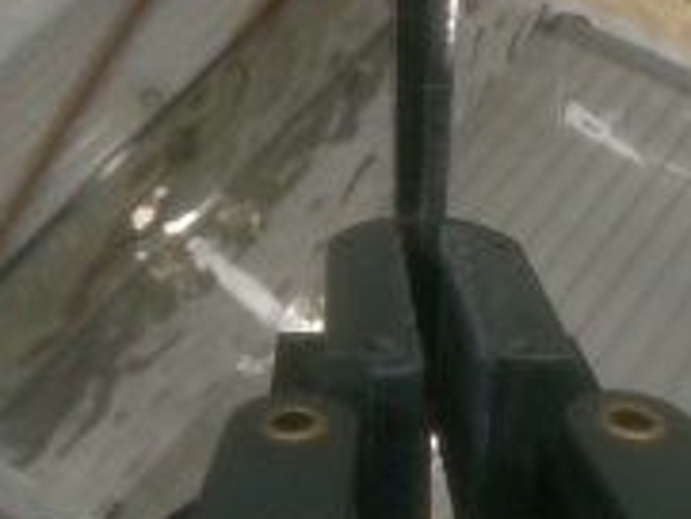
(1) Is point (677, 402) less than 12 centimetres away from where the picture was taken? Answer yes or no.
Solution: No
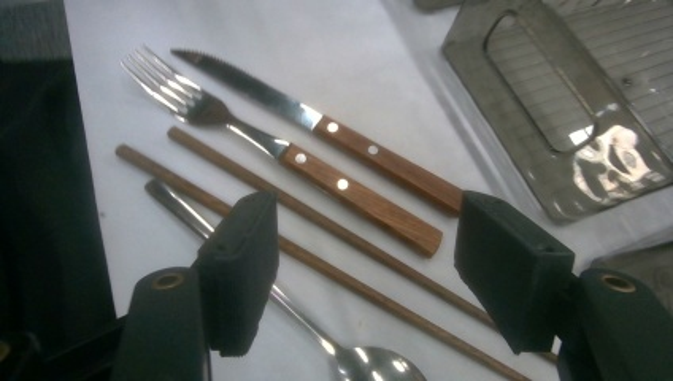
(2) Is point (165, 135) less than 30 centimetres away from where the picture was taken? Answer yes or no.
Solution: Yes
